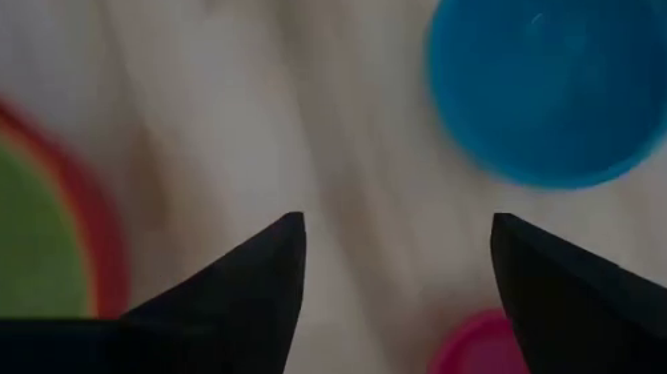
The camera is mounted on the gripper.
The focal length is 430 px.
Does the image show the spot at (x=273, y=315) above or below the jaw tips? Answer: below
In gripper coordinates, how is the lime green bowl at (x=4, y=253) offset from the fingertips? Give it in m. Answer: left by 0.233 m, then down by 0.097 m, then forward by 0.136 m
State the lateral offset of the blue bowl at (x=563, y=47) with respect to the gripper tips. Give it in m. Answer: right by 0.127 m
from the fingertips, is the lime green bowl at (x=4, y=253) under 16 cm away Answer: no
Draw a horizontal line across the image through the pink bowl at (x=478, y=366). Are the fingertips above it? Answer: yes
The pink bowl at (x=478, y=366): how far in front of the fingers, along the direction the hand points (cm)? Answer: 12.1 cm
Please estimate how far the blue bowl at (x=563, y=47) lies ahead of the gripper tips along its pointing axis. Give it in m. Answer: 0.196 m
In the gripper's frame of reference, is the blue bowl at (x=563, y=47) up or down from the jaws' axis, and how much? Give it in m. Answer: up by 0.023 m
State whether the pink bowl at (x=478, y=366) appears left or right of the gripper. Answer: right
